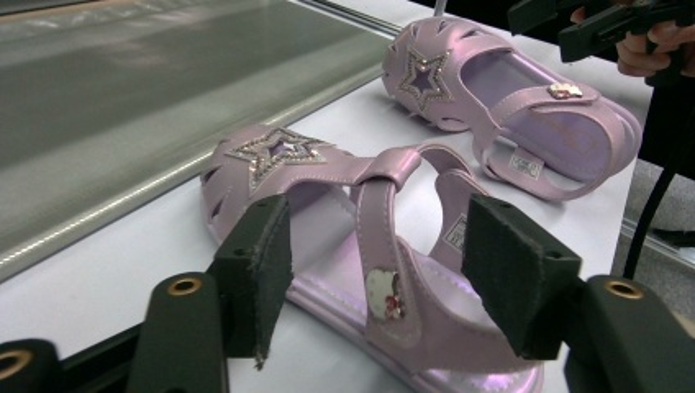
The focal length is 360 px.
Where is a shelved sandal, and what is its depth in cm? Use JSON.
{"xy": [392, 293], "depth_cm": 10.5}
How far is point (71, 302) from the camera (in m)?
0.148
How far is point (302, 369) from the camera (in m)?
0.140
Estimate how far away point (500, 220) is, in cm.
8.5
